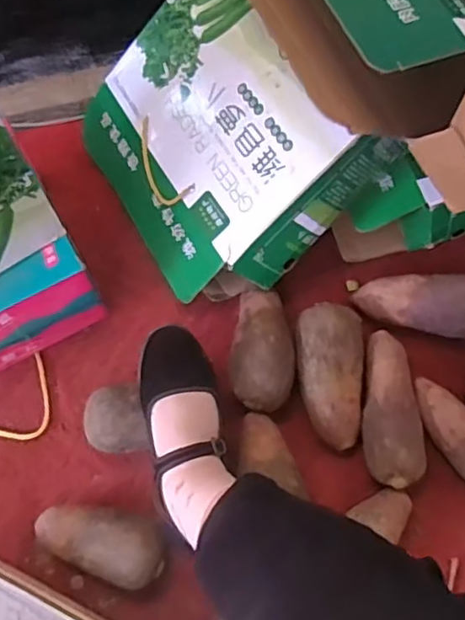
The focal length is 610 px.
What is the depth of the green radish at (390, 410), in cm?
71.9
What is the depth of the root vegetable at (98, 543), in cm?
66.5
